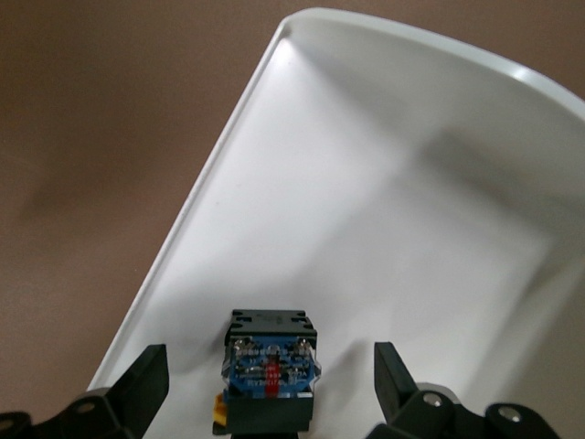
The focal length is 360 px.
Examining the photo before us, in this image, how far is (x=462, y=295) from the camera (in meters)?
0.17

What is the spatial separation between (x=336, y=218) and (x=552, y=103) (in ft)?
0.28

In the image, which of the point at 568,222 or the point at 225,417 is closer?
the point at 225,417

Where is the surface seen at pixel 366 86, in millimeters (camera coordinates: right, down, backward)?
(30, -57, -150)

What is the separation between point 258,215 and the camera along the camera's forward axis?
0.497ft

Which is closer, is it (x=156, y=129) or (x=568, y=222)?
(x=568, y=222)

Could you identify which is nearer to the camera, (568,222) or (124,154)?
(568,222)

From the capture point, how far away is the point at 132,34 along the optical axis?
0.883 feet

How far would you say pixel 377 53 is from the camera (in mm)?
129

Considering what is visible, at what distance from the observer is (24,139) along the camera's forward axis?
0.882 feet

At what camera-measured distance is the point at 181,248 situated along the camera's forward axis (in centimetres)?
14.8

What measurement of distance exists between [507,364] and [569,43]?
12.16 inches

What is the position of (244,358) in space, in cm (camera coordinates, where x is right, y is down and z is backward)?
(-1.8, 5.0, -12.9)

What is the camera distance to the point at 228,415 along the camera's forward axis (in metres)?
0.13

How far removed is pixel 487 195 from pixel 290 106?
0.332 ft

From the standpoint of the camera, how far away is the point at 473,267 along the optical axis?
0.17 metres

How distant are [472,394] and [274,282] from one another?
117 millimetres
